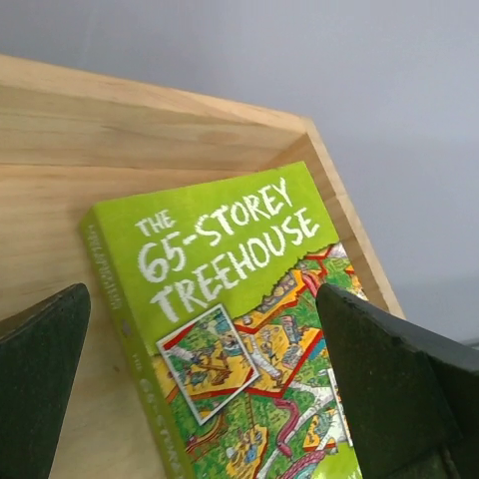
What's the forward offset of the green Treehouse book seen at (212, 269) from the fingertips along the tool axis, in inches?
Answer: The fingertips would draw level with the green Treehouse book seen at (212, 269) after a forward move of 1.1 inches.
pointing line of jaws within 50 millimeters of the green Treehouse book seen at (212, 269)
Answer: yep
